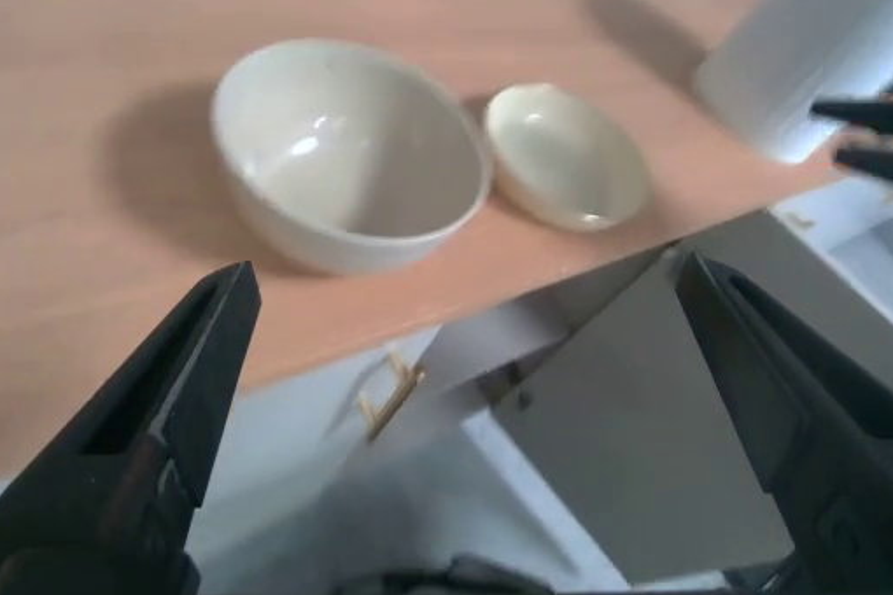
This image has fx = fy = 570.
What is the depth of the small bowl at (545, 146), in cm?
42.4
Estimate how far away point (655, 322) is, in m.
0.728
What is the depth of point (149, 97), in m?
0.335
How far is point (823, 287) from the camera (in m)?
0.566
